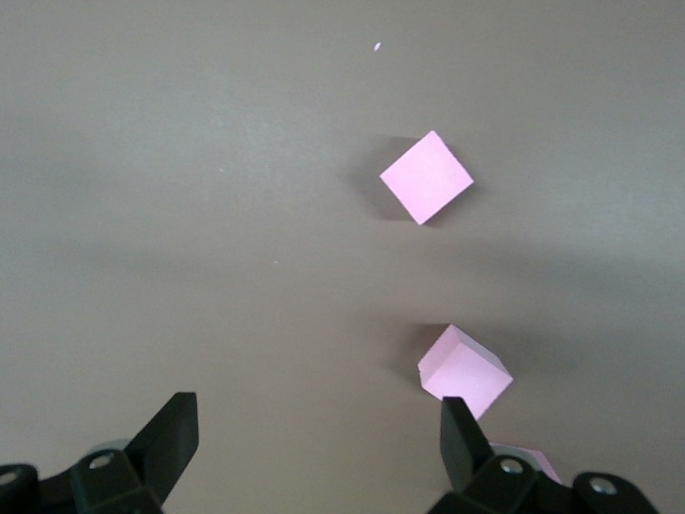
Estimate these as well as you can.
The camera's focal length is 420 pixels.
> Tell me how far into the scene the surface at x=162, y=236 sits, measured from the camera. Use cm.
46.7 cm
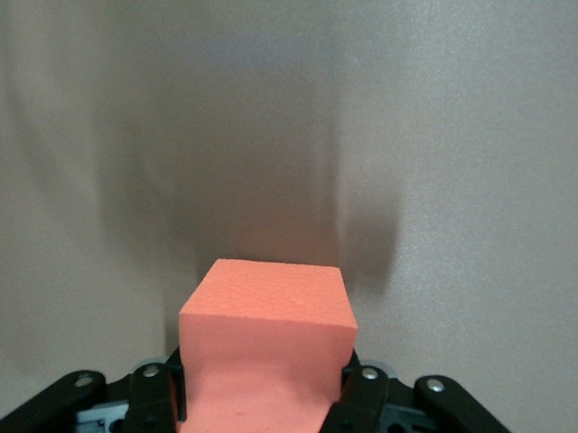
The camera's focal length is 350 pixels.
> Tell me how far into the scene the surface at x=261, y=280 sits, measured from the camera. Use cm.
14.5 cm
